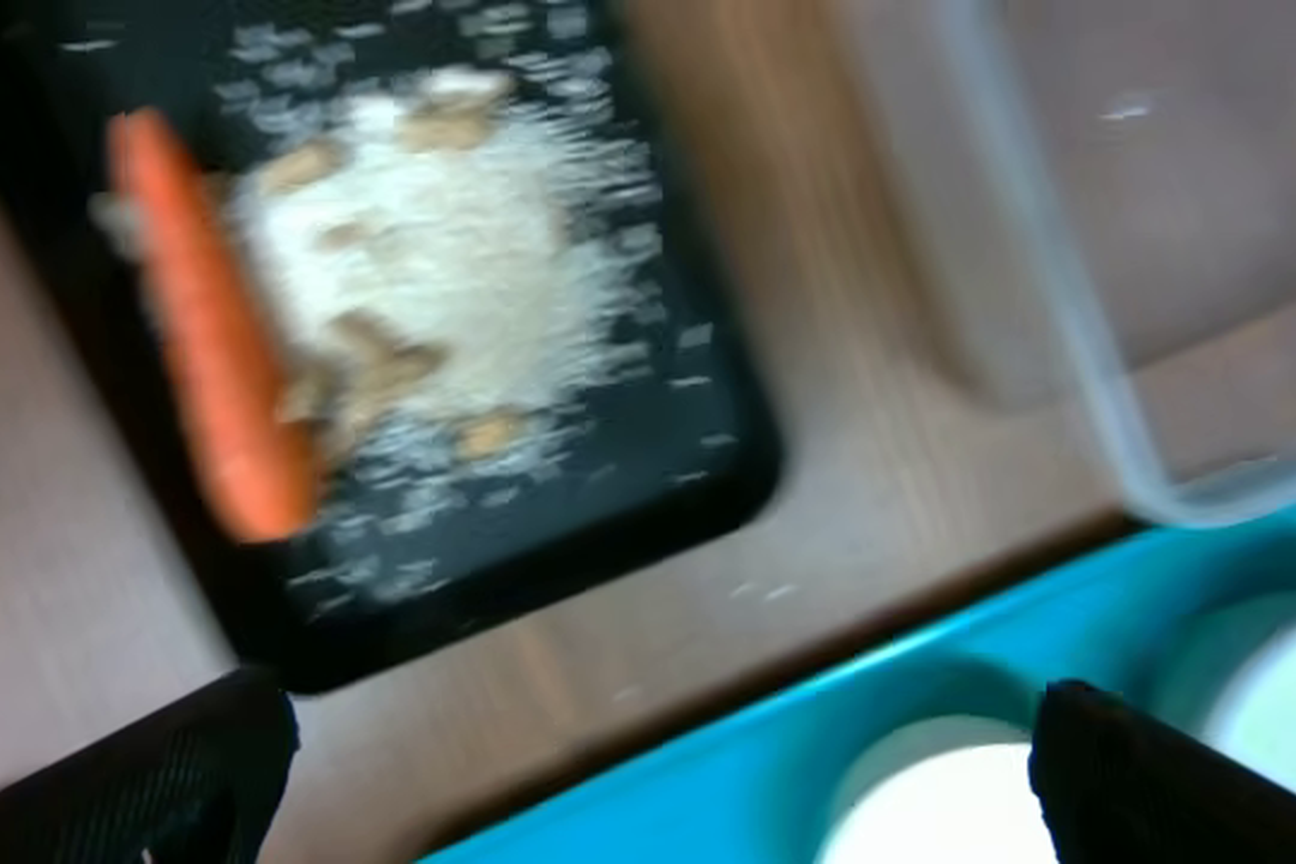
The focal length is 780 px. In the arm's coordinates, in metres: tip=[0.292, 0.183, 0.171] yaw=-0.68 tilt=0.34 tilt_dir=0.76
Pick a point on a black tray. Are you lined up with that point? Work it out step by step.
Black tray: pixel (687, 481)
Going straight down, the gripper lands at: (638, 470)
Gap right in the image ≈ 0.016 m
Gap up in the image ≈ -0.004 m
Image right, in the arm's axes = (cos(yaw), sin(yaw)) = (cos(-0.68), sin(-0.68)) = (0.778, -0.629)
Image up, in the arm's axes = (-sin(yaw), cos(yaw)) = (0.629, 0.778)
Move = gap right * image right + gap up * image up = 0.016 * (0.778, -0.629) + (-0.004) * (0.629, 0.778) = (0.010, -0.013) m
New position = tip + move = (0.292, 0.183) + (0.010, -0.013) = (0.302, 0.170) m
Distance to move = sqrt(0.010^2 + (-0.013)^2) = 0.016 m
Lined up (within 0.02 m)? 0.016 < 0.02, so yes
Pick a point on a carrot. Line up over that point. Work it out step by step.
Carrot: pixel (210, 361)
Going straight down, the gripper lands at: (638, 470)
Gap right in the image ≈ -0.130 m
Gap up in the image ≈ 0.037 m
Image right, in the arm's axes = (cos(yaw), sin(yaw)) = (cos(-0.68), sin(-0.68)) = (0.778, -0.629)
Image up, in the arm's axes = (-sin(yaw), cos(yaw)) = (0.629, 0.778)
Move = gap right * image right + gap up * image up = -0.130 * (0.778, -0.629) + 0.037 * (0.629, 0.778) = (-0.078, 0.111) m
New position = tip + move = (0.292, 0.183) + (-0.078, 0.111) = (0.214, 0.294) m
Distance to move = sqrt((-0.078)^2 + 0.111^2) = 0.136 m
Lined up already (within 0.02 m)? 0.136 >= 0.02, so no
